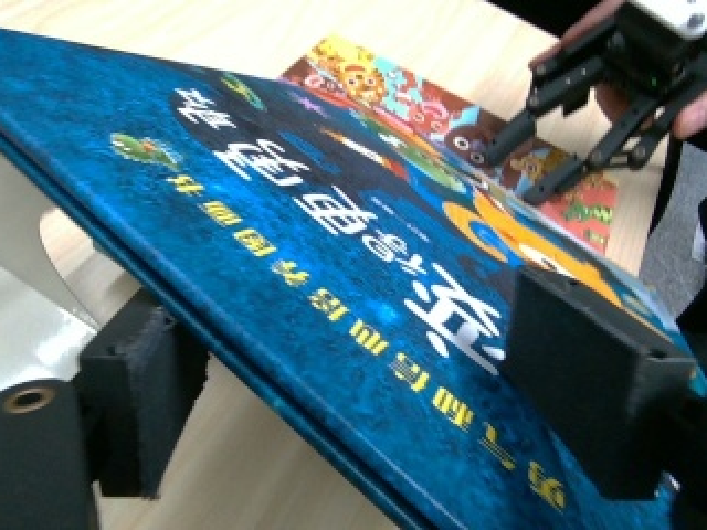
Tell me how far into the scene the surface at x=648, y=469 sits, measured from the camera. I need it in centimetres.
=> 7.6 centimetres from the camera.
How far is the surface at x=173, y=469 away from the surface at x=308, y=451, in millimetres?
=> Best guess: 66 millimetres.
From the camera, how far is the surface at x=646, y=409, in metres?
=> It's 0.073 metres away.
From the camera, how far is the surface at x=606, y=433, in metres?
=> It's roughly 0.077 metres from the lens.
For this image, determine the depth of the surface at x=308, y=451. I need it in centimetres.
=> It's roughly 24.4 centimetres from the lens.
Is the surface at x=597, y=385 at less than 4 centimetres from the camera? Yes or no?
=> No.
